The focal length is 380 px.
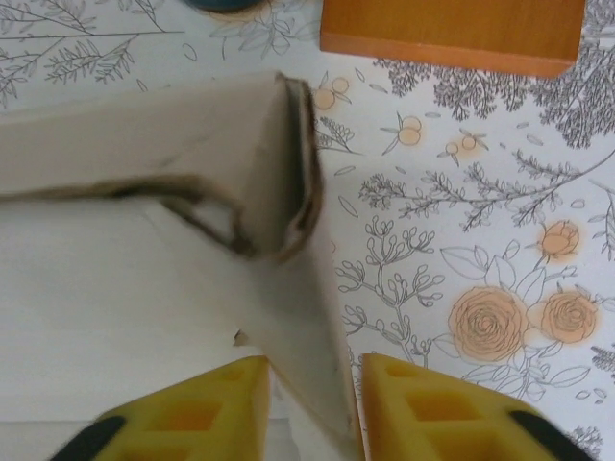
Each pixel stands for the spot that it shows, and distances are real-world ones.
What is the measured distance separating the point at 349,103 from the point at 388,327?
117 mm

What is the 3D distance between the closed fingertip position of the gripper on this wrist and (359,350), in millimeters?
106

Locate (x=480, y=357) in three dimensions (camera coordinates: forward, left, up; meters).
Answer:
(0.190, -0.087, -0.065)

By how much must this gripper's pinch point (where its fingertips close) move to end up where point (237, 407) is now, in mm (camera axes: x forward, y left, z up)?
(-27, 14, 4)

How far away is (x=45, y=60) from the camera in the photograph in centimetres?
19.9

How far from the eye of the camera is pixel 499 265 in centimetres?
19.0

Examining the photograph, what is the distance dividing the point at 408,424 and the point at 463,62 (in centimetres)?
18.0

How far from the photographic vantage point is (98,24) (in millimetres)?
198

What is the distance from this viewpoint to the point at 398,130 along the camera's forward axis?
0.630 ft

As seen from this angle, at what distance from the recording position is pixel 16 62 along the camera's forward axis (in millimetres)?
199

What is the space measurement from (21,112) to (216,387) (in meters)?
0.208

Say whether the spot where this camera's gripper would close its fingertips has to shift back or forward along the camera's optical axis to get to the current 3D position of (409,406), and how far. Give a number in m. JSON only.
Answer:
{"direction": "back", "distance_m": 0.024}

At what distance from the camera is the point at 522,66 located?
18.1cm

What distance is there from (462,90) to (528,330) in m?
0.127

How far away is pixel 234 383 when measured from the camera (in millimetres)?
76

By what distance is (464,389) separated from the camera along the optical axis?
0.232ft

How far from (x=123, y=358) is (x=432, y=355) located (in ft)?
0.526

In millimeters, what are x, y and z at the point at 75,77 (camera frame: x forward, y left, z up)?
(198, 125, 82)

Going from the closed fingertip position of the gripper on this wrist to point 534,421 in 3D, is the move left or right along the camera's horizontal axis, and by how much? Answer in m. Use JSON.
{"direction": "right", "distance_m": 0.036}

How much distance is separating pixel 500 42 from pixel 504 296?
123 millimetres

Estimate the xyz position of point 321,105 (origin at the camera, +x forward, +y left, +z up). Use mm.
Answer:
(193, -6, 65)

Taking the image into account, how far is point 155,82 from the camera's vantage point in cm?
19.6
